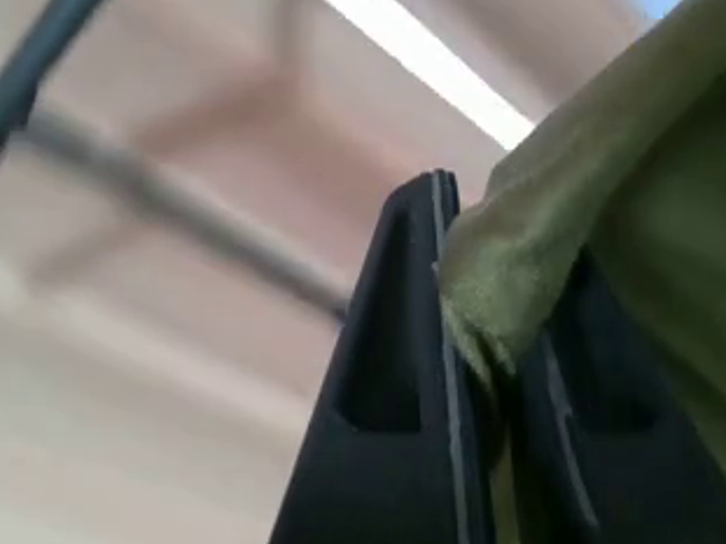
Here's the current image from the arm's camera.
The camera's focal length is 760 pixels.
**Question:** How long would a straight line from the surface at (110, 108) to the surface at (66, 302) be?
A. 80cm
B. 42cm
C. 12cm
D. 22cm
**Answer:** D.

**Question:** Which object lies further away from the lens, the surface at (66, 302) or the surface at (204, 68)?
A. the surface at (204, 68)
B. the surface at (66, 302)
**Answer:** B.

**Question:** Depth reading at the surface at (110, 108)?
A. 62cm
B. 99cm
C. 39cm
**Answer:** A.

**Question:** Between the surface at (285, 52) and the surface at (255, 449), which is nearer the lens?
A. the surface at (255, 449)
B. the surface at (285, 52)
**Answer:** B.

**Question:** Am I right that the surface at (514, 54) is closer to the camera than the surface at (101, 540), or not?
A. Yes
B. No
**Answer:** A.

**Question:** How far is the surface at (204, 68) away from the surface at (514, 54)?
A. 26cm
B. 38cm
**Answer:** A.

